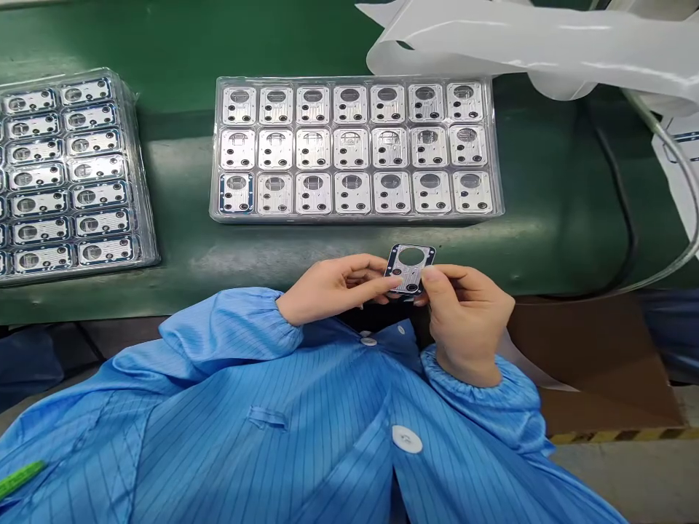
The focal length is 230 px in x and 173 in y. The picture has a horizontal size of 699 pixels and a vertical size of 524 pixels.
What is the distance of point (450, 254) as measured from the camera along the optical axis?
1.037ft

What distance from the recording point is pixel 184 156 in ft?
0.824

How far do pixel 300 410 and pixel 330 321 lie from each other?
18.1 cm

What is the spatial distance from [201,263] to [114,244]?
0.097 meters

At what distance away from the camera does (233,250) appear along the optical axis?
0.843ft

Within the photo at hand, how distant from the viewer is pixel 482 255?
32.5 cm

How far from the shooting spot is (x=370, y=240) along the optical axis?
297 mm

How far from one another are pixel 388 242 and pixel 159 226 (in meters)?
0.281

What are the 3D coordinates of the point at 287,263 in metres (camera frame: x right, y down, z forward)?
(-0.073, 0.002, 0.270)

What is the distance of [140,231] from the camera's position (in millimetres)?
213

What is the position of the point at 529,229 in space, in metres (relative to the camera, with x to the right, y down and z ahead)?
(0.208, -0.052, 0.345)

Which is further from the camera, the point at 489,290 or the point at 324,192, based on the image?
the point at 324,192

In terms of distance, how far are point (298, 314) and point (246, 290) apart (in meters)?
0.066

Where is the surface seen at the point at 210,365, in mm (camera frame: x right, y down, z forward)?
(-122, 124, 183)

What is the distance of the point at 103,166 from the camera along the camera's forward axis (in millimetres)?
208

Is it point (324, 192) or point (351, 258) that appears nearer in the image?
point (351, 258)

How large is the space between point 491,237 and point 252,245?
287 millimetres

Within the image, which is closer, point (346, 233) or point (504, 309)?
point (504, 309)

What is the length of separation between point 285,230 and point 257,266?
0.067 metres

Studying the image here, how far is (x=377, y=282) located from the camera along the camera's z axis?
0.224m

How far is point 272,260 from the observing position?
26.6cm
